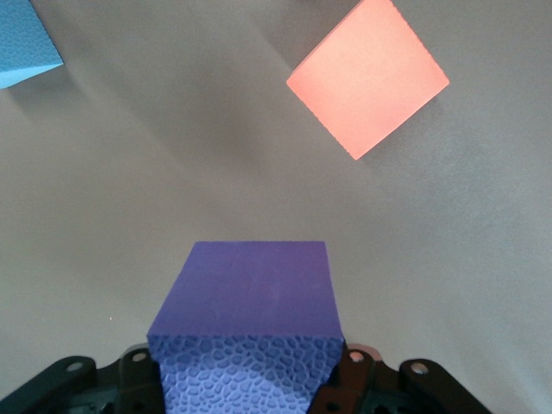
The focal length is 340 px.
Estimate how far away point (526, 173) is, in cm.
24.4
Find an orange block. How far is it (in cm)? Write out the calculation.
Location: (371, 73)
Edge pixels: (330, 33), (404, 120)
Size in pixels = √((404 − 330)² + (120 − 33)²) = 114 px
True size ≈ 6.0 cm
Distance from the camera = focal length × true size / size in pixels = 340 × 6.0 / 114 = 17.9 cm
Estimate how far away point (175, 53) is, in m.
0.235
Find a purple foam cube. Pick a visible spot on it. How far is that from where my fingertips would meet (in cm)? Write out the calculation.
Where the fingertips would meet: pixel (257, 337), depth ≈ 16.4 cm
Purple foam cube: pixel (246, 336), depth ≈ 9.9 cm
Ahead = object depth − fingertip depth = 9.9 − 16.4 = -6.5 cm
Right of the fingertips ≈ 0.1 cm
Down from the fingertips ≈ -2.5 cm
Distance = √(ahead² + right² + down²) = √((-6.5)² + 0.1² + (-2.5)²) = 7.0 cm
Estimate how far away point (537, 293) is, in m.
0.295
